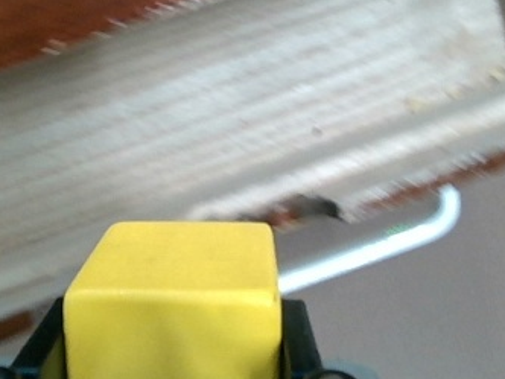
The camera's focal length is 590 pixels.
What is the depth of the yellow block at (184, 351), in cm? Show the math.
Physical size ≈ 4.8 cm
Opposite edges: (67, 351), (277, 351)
Size in the image = 277 − 67 = 210 px
Depth = focal length × physical size ÷ size in the image = 590 × 4.8 ÷ 210 = 13.5 cm
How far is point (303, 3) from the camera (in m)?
0.298
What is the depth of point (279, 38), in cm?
29.7
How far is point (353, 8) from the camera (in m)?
0.299
